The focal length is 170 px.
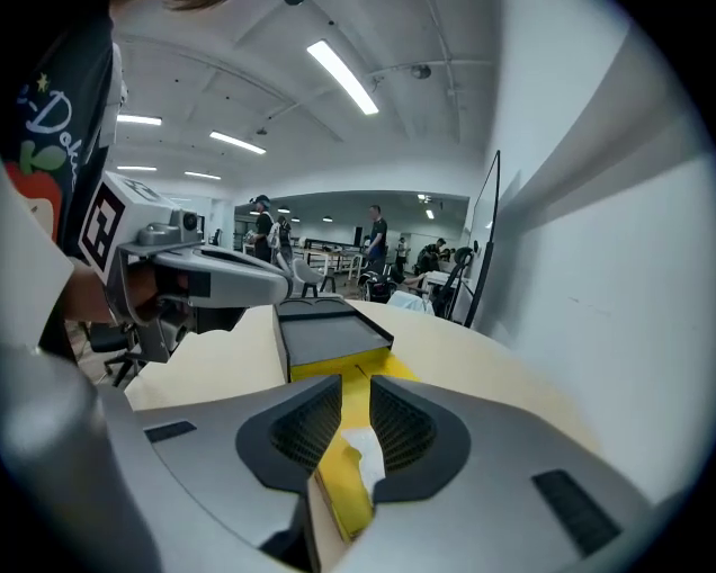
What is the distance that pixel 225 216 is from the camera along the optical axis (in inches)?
179.28

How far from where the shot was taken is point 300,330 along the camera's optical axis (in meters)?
0.33

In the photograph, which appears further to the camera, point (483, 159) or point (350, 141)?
point (350, 141)

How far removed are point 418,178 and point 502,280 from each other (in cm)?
228.5

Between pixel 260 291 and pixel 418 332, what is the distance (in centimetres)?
53.4

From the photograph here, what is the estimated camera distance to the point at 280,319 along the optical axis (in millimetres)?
346

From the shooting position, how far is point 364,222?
420.6 cm

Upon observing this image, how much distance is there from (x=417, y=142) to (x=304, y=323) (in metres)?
3.54

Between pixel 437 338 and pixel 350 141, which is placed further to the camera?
pixel 350 141

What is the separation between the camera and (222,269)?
0.10m

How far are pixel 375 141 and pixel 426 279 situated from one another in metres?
2.82

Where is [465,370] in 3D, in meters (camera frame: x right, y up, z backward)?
(0.277, -0.215, -0.365)

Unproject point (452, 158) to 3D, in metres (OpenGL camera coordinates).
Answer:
(1.564, 2.142, -2.226)

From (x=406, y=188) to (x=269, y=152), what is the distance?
386.7 centimetres

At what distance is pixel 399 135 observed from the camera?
2498 mm

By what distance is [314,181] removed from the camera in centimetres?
345.1

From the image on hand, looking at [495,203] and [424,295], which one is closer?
[495,203]

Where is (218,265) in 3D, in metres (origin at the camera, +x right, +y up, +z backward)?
(-0.098, 0.016, -0.099)

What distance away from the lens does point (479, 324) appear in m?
1.52

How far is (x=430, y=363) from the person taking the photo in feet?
1.29

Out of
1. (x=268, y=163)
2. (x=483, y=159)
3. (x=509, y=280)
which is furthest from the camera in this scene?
(x=268, y=163)

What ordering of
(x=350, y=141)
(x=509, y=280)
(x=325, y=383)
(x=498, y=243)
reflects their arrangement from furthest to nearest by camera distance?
1. (x=350, y=141)
2. (x=498, y=243)
3. (x=509, y=280)
4. (x=325, y=383)

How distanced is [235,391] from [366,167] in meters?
3.68
